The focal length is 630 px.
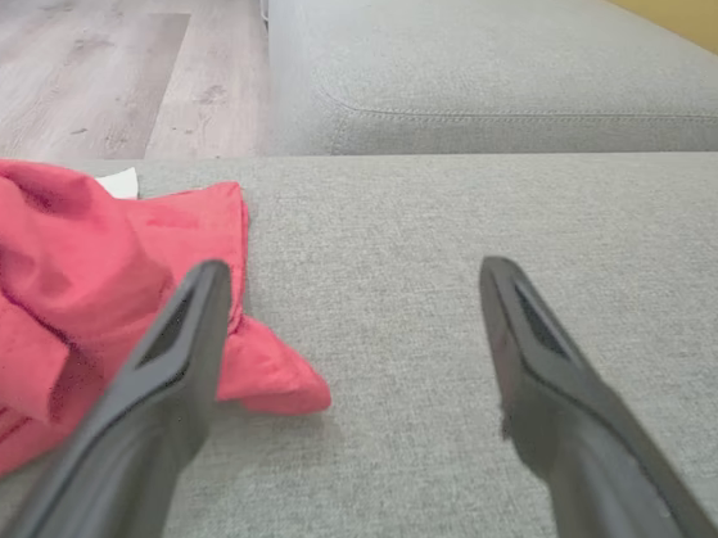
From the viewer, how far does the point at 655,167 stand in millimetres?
409

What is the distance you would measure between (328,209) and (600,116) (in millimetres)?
401

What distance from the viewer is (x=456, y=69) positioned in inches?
24.81

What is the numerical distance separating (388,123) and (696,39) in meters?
0.601

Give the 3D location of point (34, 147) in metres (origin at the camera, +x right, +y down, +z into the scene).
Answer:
(-0.637, -0.239, 1.208)

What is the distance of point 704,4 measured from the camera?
0.886 meters

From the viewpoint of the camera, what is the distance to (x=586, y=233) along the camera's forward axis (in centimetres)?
31.4

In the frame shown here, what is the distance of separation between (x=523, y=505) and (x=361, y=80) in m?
0.504

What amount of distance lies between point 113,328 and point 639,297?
8.33 inches

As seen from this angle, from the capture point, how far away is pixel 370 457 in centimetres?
19.8

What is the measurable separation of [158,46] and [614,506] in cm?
194.8

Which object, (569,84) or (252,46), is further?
(252,46)

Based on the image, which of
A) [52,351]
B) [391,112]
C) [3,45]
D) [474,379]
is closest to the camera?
[52,351]

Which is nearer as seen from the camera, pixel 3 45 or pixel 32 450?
pixel 32 450

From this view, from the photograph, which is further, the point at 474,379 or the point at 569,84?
the point at 569,84

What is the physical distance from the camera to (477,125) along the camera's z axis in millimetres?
595

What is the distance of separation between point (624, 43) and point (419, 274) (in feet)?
1.990

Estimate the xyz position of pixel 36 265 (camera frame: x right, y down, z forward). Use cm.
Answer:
(-8.1, -0.1, 15.7)

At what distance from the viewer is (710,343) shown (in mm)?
248

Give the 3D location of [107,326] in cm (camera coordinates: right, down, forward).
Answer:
(-6.5, 1.5, 16.3)

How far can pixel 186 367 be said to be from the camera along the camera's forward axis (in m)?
0.083

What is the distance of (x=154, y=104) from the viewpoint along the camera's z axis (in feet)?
4.693

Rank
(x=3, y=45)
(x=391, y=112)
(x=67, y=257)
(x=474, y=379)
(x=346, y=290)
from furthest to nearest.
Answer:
(x=3, y=45) > (x=391, y=112) > (x=346, y=290) > (x=474, y=379) > (x=67, y=257)
